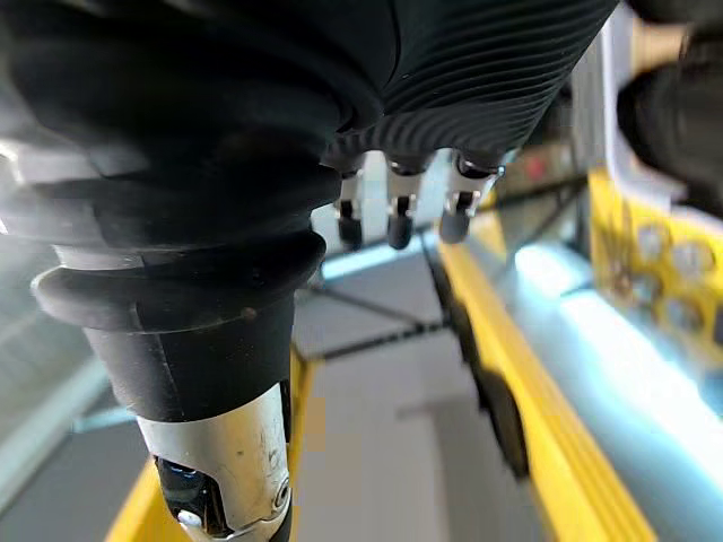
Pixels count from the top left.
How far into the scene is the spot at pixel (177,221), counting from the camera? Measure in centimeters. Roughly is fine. Around 5 cm
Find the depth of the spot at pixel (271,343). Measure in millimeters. Around 84 mm
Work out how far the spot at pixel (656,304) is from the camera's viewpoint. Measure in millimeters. Around 836 mm
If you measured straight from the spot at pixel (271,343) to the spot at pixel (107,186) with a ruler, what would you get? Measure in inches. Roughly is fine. Around 2 in
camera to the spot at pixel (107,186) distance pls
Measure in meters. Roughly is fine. Around 0.05 m
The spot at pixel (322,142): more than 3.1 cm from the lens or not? Yes
